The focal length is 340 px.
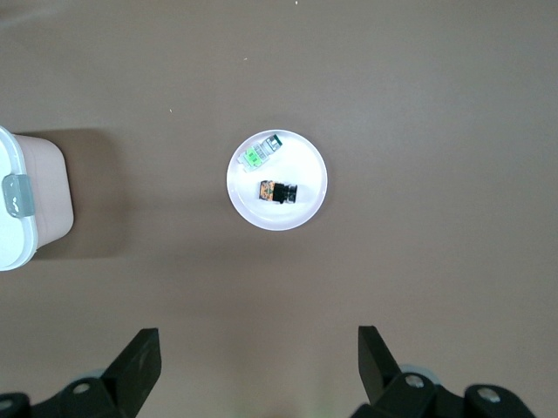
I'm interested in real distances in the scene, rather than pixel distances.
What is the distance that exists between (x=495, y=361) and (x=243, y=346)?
50.2cm

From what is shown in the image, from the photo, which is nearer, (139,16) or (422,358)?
(139,16)

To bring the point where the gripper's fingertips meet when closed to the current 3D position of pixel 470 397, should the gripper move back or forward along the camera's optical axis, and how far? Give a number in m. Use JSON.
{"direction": "back", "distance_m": 0.069}

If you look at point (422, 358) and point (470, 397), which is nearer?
point (470, 397)

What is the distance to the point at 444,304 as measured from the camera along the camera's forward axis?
0.648 metres

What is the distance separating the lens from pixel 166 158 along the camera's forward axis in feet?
2.113

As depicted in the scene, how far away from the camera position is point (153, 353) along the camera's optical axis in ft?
0.473

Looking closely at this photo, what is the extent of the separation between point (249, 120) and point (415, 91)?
11.78 inches

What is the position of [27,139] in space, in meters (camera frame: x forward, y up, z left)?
(0.577, 0.122, 0.438)

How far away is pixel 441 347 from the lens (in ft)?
2.172

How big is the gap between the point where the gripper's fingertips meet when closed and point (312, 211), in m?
0.471

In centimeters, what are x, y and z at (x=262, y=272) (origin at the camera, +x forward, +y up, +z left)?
(66.5, -12.2, 3.6)

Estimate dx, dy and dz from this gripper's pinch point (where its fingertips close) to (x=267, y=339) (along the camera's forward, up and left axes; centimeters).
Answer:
(52.3, -20.4, 1.7)

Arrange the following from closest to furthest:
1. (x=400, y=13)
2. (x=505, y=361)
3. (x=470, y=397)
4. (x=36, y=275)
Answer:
(x=470, y=397) → (x=400, y=13) → (x=505, y=361) → (x=36, y=275)

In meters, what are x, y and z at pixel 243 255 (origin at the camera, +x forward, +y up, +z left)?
(0.663, -0.089, 0.073)

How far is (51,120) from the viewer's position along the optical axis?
2.128 feet

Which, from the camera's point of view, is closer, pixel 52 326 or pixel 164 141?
pixel 164 141

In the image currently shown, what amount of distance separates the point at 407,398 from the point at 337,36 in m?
0.611

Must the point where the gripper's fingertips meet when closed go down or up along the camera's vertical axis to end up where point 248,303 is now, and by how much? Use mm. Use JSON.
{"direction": "down", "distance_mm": 128}

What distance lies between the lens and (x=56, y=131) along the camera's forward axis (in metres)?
0.651

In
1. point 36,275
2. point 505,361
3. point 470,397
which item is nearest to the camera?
point 470,397

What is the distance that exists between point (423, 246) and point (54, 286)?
755mm

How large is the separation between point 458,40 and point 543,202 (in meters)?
0.328

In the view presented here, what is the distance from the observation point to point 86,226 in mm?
678

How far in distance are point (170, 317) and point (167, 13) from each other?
23.04 inches

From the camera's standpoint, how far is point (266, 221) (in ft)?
2.101

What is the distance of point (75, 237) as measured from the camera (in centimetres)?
68.4
